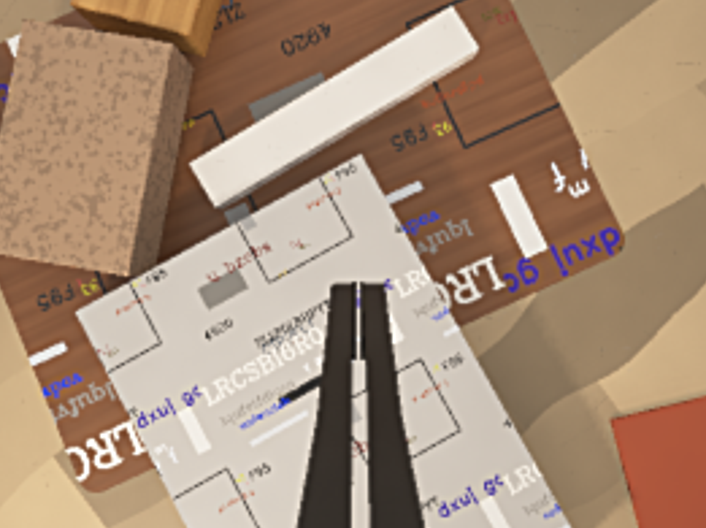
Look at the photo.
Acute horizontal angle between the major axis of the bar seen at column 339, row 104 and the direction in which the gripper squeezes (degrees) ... 31
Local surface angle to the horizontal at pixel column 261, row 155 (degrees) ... 1
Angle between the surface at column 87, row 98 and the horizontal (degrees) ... 0
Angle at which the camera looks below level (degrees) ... 90
